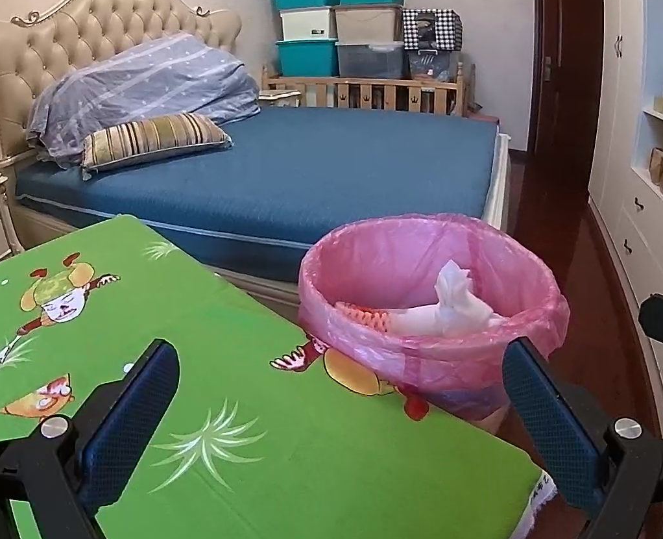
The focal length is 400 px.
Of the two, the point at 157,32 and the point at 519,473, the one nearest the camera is the point at 519,473.
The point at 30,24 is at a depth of 126.4 cm.
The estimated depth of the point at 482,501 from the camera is 18.5 cm.
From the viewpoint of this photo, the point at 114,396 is 8.1 cm away.
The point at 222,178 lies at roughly 108.5 cm from the camera.
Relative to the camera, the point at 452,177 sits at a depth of 107.2 cm.
